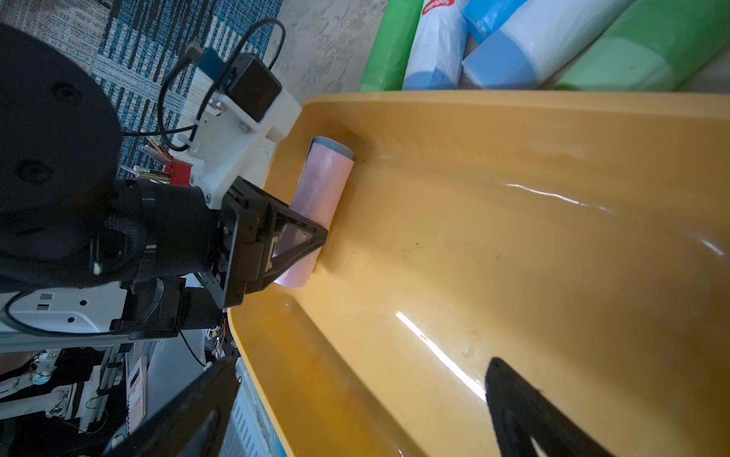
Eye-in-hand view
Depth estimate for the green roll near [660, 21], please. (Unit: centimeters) 12.1 cm
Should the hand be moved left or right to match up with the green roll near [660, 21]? Right
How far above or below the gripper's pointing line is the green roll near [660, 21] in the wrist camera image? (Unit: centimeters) Up 11.5 cm
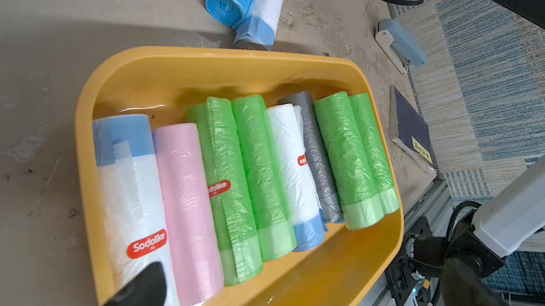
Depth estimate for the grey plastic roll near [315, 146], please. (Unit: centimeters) 33.8 cm
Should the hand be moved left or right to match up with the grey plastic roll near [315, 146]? Right
